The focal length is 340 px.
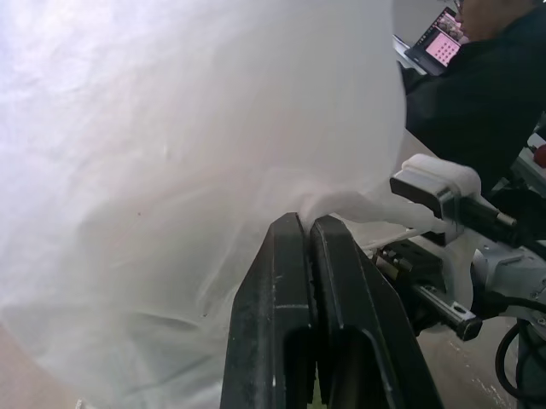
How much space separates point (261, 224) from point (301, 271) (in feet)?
0.098

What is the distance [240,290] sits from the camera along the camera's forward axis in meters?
0.065

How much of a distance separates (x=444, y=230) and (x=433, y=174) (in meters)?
0.030

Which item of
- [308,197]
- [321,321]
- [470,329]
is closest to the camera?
[321,321]

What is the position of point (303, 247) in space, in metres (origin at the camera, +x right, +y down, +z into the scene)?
(0.006, 0.009, 0.072)

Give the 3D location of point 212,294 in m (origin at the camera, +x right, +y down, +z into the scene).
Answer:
(-0.018, 0.027, 0.102)

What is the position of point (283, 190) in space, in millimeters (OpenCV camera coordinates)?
(3, -4, 92)

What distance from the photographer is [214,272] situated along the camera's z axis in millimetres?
99

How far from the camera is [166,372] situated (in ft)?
0.370

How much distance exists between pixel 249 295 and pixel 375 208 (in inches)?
2.12

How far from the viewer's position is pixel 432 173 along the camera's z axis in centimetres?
17.7

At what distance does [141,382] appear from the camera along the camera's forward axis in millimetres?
115

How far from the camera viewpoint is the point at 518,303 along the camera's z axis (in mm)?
198

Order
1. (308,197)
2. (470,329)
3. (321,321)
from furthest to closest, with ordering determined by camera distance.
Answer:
(470,329) > (308,197) > (321,321)

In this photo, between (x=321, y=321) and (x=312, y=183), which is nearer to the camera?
(x=321, y=321)

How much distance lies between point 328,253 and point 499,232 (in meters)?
0.139

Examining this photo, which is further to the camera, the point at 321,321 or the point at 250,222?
the point at 250,222

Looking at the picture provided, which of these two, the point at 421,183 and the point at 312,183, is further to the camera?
the point at 421,183

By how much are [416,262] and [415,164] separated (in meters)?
0.056

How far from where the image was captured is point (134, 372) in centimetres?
11.5

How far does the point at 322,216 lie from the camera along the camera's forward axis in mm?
83

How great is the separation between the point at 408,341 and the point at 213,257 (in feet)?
0.192

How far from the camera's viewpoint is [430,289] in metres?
0.161
